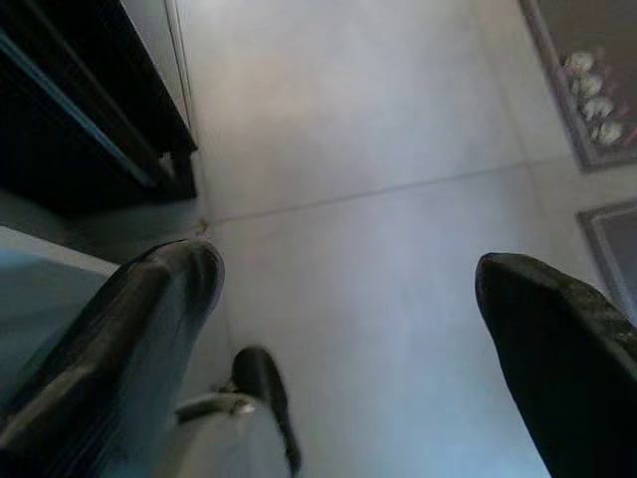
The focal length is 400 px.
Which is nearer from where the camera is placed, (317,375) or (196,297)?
(196,297)

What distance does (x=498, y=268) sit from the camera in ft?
0.302

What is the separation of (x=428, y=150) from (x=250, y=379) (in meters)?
0.486

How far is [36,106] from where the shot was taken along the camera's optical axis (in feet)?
1.239

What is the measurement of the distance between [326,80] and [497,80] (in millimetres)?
321

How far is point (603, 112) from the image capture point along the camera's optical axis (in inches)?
29.47

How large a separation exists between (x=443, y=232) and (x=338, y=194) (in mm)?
188

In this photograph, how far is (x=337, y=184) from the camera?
2.262 feet

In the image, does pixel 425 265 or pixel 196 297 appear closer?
pixel 196 297

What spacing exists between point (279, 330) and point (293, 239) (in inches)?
5.82

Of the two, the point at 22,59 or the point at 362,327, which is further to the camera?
the point at 362,327

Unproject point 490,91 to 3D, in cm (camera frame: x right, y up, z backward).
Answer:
(32.1, 27.0, -74.4)

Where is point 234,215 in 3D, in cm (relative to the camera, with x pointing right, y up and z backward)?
(-14.0, 3.4, -67.1)

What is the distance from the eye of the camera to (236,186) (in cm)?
68.1

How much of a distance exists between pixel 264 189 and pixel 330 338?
269 mm

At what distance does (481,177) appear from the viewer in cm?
70.4

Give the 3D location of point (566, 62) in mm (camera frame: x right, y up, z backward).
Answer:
(480, 336, -768)

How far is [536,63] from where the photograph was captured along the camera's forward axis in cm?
76.3

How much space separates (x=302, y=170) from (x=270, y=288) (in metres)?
0.207

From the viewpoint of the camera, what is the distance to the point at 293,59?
0.742 m

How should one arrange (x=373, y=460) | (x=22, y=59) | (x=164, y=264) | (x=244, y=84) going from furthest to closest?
(x=244, y=84)
(x=373, y=460)
(x=22, y=59)
(x=164, y=264)

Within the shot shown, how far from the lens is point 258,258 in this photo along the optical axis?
0.659 m

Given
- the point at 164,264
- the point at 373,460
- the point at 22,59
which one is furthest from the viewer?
the point at 373,460
